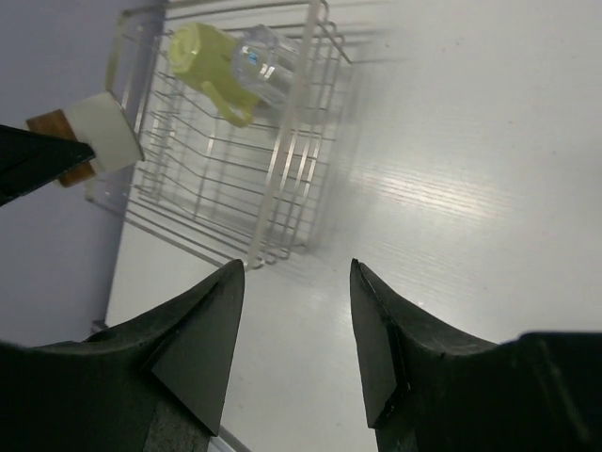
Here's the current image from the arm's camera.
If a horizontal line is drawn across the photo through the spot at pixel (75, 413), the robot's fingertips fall above it.
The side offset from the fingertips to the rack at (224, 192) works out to 13 centimetres to the left.
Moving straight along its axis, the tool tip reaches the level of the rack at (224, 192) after 32 centimetres.
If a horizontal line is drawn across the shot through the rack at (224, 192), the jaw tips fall below it.
